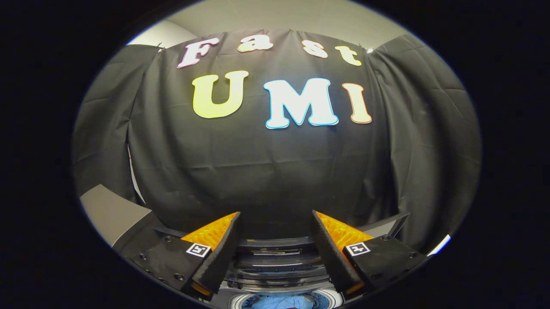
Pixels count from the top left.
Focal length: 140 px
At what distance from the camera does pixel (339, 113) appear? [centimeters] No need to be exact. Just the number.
67
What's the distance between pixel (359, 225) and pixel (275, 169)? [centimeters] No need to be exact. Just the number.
78
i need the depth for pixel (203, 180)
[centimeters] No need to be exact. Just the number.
68
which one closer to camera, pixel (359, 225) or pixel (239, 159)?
pixel (239, 159)
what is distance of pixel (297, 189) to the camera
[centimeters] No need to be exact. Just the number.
71
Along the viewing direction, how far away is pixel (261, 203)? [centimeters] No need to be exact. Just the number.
71
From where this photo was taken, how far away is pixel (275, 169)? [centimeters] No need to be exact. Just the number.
69
